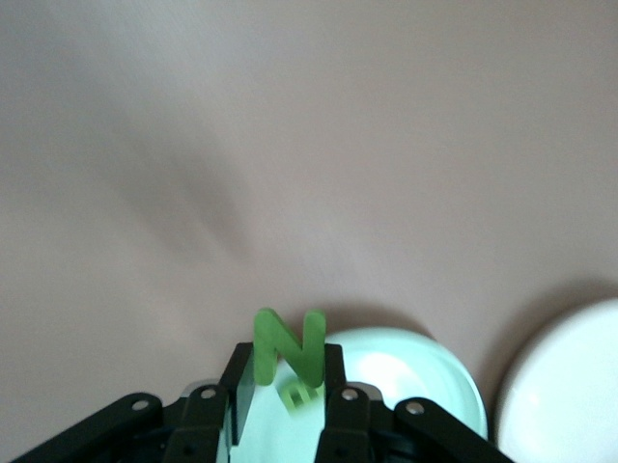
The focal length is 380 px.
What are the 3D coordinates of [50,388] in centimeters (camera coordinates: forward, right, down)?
(23.5, -16.5, 9.7)

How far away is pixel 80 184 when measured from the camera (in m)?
0.22

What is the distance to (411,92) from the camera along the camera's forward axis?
0.25m

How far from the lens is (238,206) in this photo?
0.24m

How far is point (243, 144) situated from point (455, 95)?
146 millimetres

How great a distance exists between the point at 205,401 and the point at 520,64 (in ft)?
0.94

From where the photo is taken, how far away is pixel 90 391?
0.24 metres

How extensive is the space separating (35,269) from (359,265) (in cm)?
20.2

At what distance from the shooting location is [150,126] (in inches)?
8.56

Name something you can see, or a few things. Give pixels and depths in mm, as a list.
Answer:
- pale green round plate (424, 370): 271 mm

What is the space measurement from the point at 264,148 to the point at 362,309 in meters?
0.13

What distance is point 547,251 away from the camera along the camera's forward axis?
29.3 cm

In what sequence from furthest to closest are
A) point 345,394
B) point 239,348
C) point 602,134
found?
point 602,134 → point 239,348 → point 345,394

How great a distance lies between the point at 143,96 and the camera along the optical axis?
213mm

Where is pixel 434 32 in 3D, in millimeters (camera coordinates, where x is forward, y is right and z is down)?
(241, 79, -132)

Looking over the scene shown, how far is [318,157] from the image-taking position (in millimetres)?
241

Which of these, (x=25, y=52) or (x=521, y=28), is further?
(x=521, y=28)

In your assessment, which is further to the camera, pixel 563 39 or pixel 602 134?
pixel 602 134
